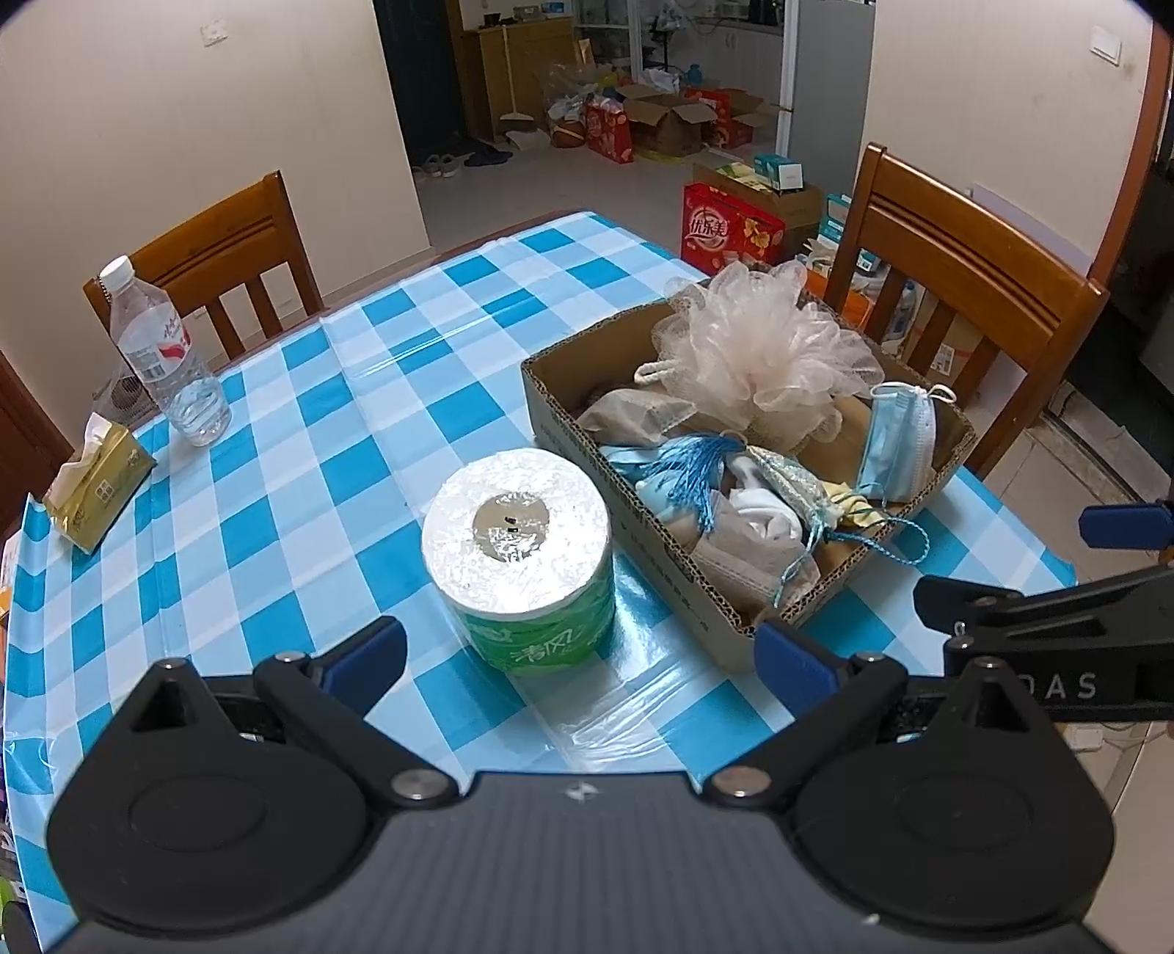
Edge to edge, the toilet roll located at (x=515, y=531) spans 9.4 cm.
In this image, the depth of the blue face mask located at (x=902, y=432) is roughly 33.7 cm.
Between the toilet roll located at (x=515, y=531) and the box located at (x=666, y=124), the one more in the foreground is the toilet roll.
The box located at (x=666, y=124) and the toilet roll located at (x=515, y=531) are 317.5 cm apart.
